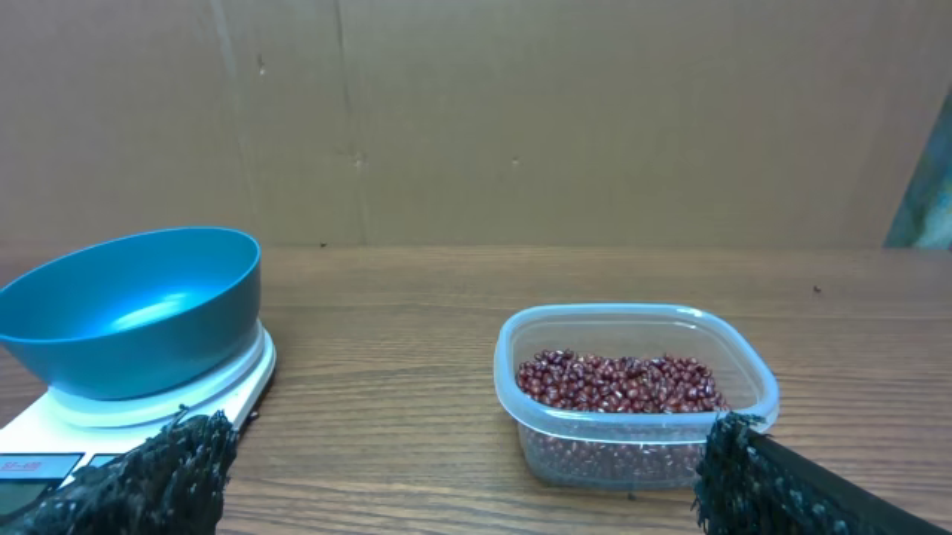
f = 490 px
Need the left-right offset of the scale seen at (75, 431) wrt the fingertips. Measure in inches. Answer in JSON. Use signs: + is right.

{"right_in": -10.4}

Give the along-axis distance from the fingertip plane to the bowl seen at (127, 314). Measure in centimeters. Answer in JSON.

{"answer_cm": 27.4}

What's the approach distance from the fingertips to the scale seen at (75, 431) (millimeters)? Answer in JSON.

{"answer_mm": 168}

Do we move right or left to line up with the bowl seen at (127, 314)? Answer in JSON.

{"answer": "left"}

